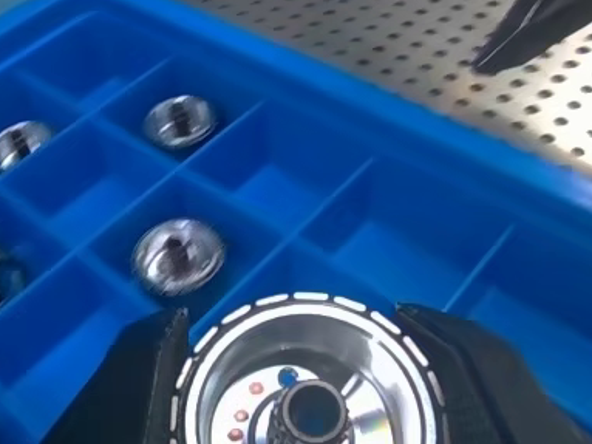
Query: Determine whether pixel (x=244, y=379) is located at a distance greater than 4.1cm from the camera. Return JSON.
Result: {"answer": true}
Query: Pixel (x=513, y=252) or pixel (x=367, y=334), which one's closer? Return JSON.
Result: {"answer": "pixel (x=367, y=334)"}
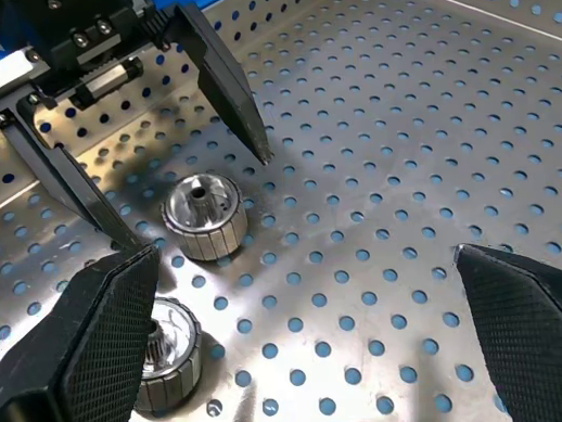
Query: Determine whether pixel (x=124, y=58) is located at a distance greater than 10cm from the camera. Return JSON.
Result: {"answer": true}
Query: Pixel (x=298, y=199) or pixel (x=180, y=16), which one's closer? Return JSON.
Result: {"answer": "pixel (x=180, y=16)"}
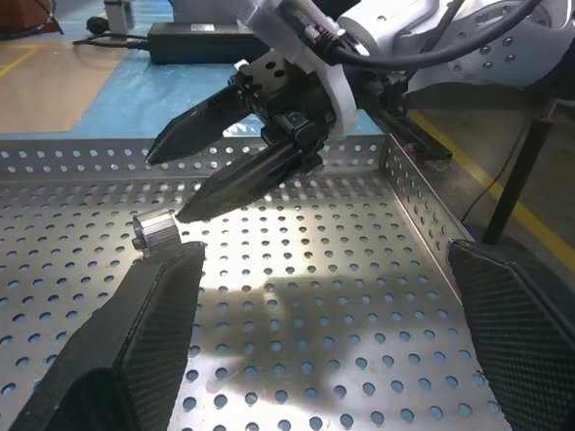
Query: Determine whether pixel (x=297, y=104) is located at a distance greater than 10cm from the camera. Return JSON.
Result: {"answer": true}
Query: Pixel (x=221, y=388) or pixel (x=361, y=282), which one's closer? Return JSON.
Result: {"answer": "pixel (x=221, y=388)"}
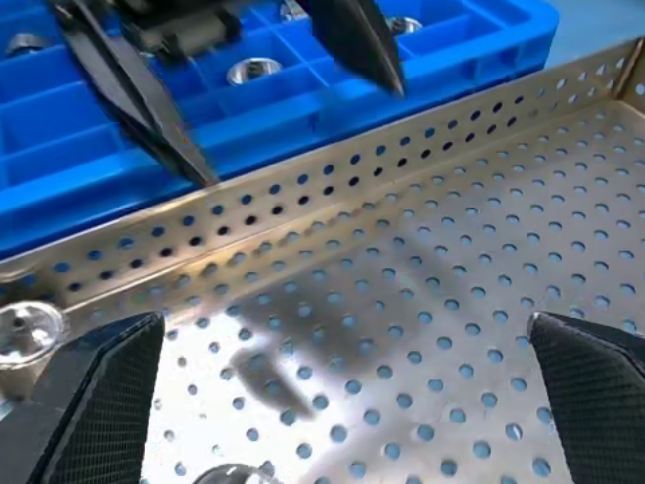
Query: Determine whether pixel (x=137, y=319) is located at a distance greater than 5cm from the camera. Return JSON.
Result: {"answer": true}
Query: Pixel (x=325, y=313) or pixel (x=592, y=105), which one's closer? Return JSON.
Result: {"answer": "pixel (x=325, y=313)"}
